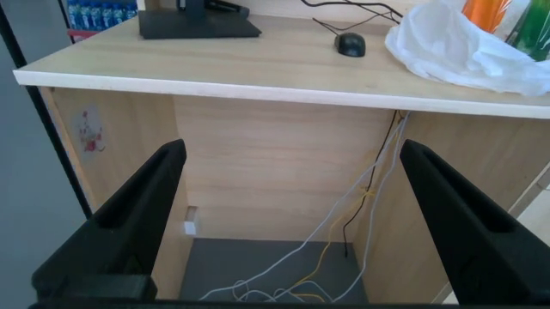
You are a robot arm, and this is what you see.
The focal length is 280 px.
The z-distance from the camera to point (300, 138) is 0.952 m.
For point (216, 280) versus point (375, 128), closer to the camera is point (375, 128).
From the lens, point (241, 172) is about 1.049 m away.
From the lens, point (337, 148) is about 0.982 m away.
